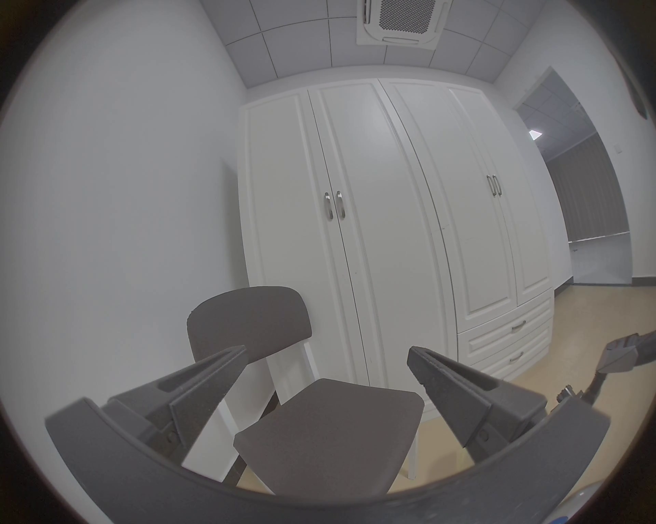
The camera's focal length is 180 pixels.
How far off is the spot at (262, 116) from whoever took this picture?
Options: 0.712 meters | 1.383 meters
0.712 meters

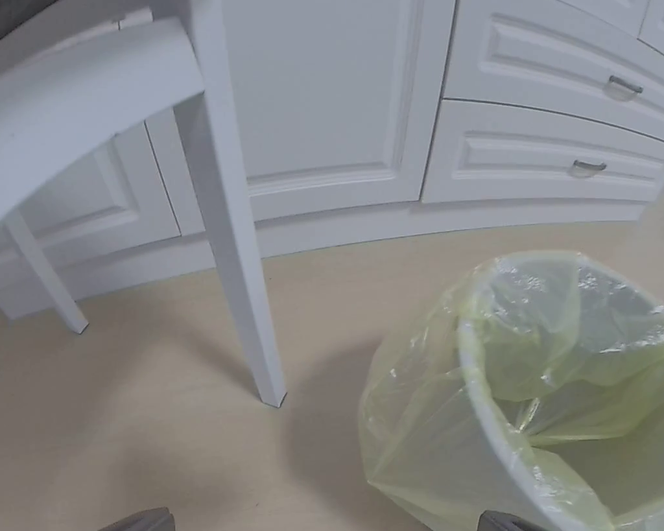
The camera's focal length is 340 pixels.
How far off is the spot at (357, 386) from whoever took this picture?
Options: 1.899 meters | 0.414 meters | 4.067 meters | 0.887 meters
0.414 meters

